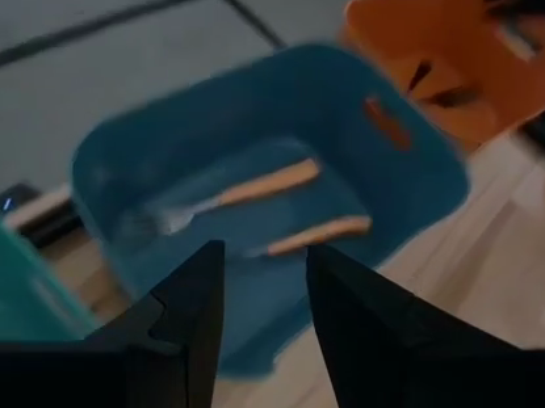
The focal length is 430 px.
- How far do the arm's fingertips sit from the blue bin @ (273, 114)? Report lengths in mm. Number only.
= 321
